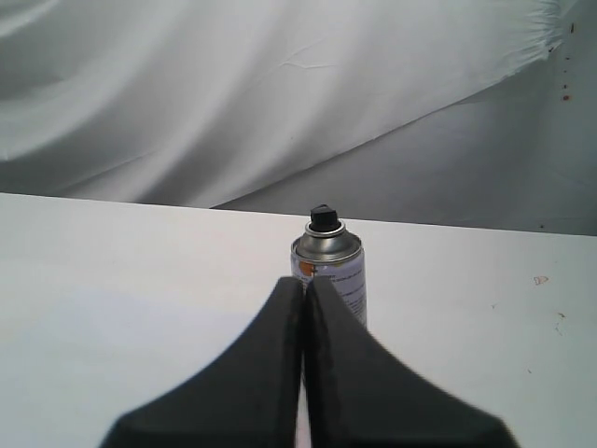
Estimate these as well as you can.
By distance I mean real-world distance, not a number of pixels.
Query: Measure the straight-line distance from pixel (258, 147) to pixel (28, 148).
Result: 24 inches
Query: Measure the straight-line distance from pixel (272, 367) to pixel (273, 182).
Result: 39 inches
Query: Measure the straight-line distance from pixel (41, 297) to pixel (185, 114).
Result: 22 inches
Query: Estimate the camera's range to pixel (41, 297).
Result: 23 inches
